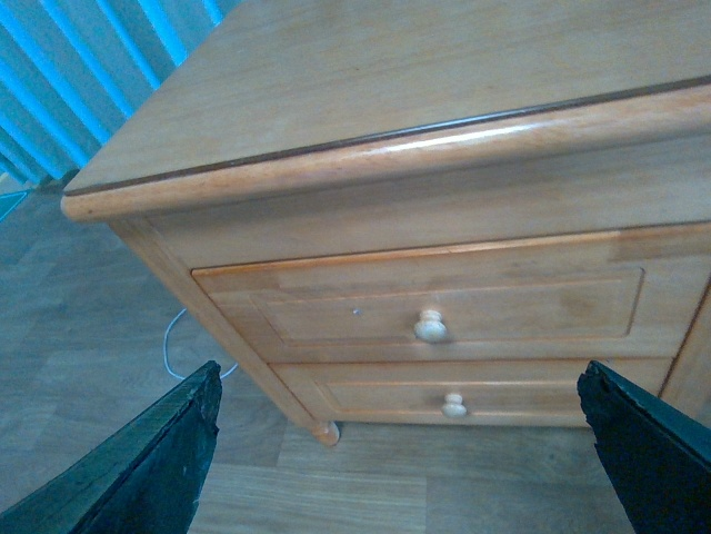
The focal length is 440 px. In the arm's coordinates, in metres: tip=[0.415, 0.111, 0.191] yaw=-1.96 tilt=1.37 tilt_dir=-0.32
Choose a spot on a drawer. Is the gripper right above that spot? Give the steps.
Drawer: at (500, 392)
Going straight down, the gripper lands: below the image
Error right in the image ≈ 0.035 m
Error up in the image ≈ 0.183 m
Image right, in the arm's axes = (cos(yaw), sin(yaw)) = (cos(-1.96), sin(-1.96)) = (-0.379, -0.925)
Image up, in the arm's axes = (-sin(yaw), cos(yaw)) = (0.925, -0.379)
Move = error right × image right + error up × image up = 0.035 × (-0.379, -0.925) + 0.183 × (0.925, -0.379) = (0.156, -0.102) m
Goal = tip + move = (0.415, 0.111) + (0.156, -0.102) = (0.571, 0.009) m
Length of the move = √(0.156² + (-0.102)²) = 0.186 m
Lined up (within 0.02 m)? 0.186 ≥ 0.02, so no
